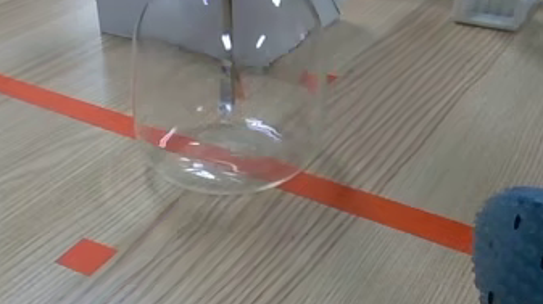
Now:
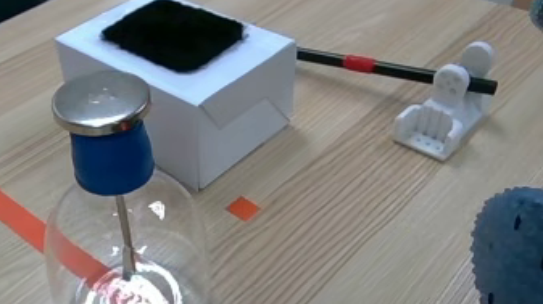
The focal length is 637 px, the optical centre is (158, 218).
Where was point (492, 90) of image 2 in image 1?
out of view
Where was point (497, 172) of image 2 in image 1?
out of view
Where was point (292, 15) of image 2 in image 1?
out of view
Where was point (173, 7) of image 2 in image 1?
out of view
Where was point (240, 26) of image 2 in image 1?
out of view
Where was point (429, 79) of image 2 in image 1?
out of view
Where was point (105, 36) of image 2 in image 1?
out of view
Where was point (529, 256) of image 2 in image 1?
on the gripper
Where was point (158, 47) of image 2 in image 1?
out of view
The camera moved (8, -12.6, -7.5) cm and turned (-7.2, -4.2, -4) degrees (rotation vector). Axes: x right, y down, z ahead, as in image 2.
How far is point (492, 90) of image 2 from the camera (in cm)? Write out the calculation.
In image 1: out of view, so can't triangulate
Estimated depth ≈ 49.8 cm
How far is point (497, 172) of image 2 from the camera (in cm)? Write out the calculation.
In image 1: out of view, so can't triangulate
Estimated depth ≈ 47.4 cm
